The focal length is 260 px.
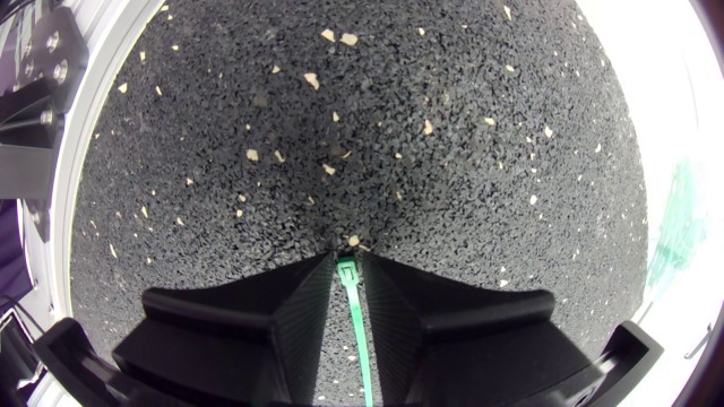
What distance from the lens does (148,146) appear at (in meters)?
0.099

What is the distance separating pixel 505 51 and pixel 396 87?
2.31 inches

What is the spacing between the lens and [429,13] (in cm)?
8.8

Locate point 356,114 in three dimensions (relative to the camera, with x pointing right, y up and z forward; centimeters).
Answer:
(0.2, 3.0, 9.9)

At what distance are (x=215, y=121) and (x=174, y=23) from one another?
2.41 inches

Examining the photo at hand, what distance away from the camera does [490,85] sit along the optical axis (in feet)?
0.314

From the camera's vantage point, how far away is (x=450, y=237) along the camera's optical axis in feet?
0.370

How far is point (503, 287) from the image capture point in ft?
0.400

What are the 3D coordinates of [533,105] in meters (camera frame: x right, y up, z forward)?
(0.089, 0.042, 0.097)

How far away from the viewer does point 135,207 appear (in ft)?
0.348

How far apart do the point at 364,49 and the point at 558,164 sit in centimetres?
11.5

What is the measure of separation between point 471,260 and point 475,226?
0.061ft

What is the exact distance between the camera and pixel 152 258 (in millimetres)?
114

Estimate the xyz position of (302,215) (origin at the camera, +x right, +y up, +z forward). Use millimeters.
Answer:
(-21, -11, 109)

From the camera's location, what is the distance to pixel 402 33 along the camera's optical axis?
90 millimetres

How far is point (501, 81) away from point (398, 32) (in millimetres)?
52

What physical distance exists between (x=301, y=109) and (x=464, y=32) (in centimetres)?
7.9

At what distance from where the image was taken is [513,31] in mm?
88
